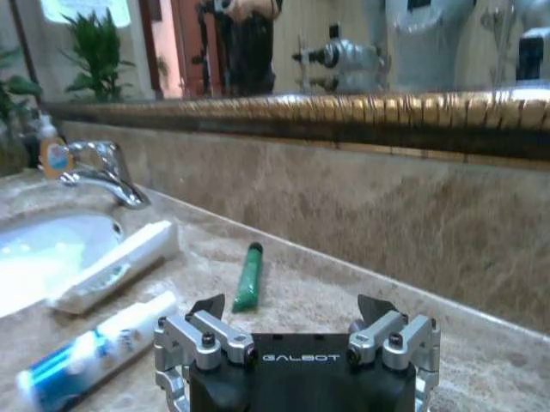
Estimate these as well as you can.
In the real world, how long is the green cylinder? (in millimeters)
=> Around 92 millimeters
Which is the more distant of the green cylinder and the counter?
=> The green cylinder
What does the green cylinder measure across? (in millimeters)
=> Around 29 millimeters
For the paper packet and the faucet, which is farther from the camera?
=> The faucet
